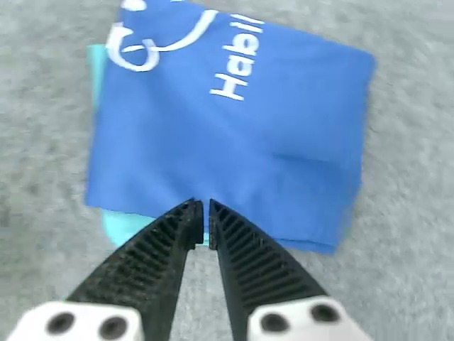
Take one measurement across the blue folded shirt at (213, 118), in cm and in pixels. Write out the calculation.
True size ≈ 19.8 cm
Edge pixels: (95, 95), (362, 148)
Size in pixels = √((362 - 95)² + (148 - 95)²) = 272 px
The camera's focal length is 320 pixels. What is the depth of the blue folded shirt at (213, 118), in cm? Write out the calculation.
Depth = focal length · true size / size in pixels = 320 · 19.8 / 272 = 23.3 cm
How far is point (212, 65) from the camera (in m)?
0.226
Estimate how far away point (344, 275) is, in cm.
25.6
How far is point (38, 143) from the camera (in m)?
0.230
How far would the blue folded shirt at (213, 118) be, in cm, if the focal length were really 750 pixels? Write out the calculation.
Depth = focal length · true size / size in pixels = 750 · 19.8 / 272 = 54.6 cm
